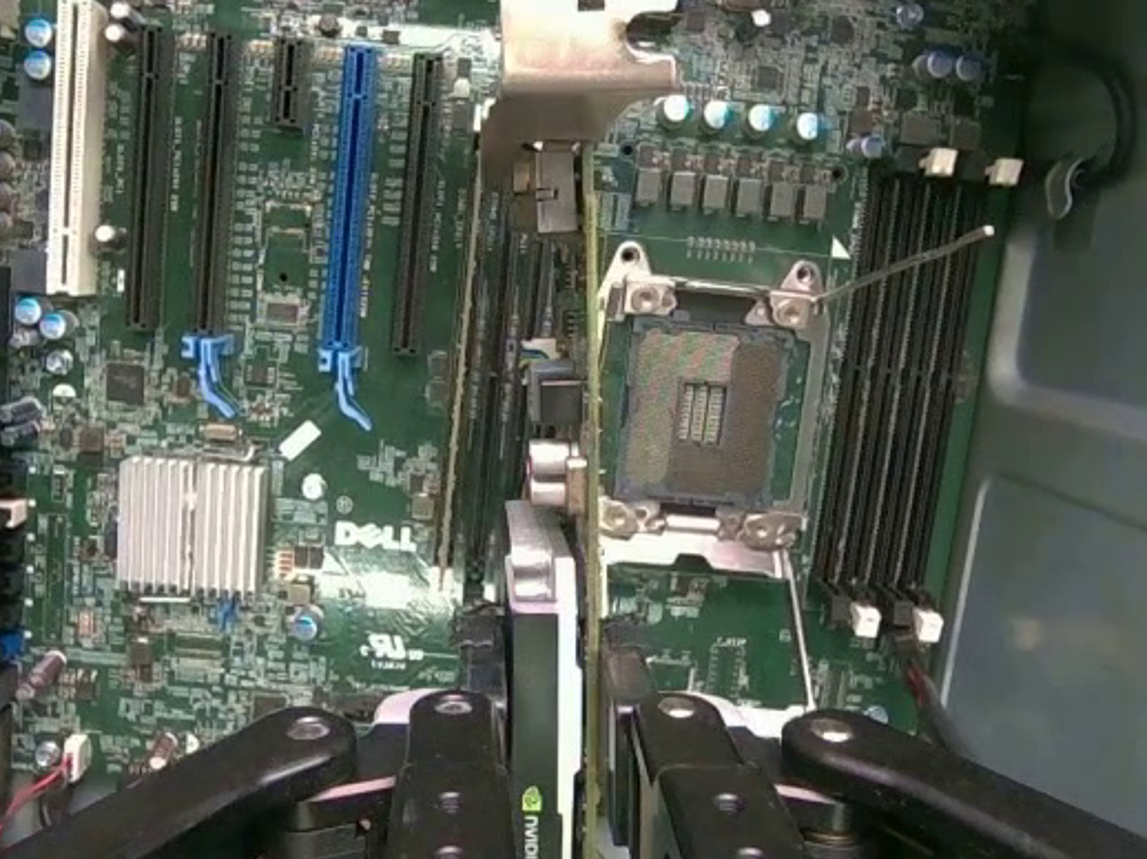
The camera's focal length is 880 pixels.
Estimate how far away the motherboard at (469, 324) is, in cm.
27.6
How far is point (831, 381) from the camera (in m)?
0.280
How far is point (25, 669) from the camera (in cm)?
28.3
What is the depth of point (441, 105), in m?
0.264
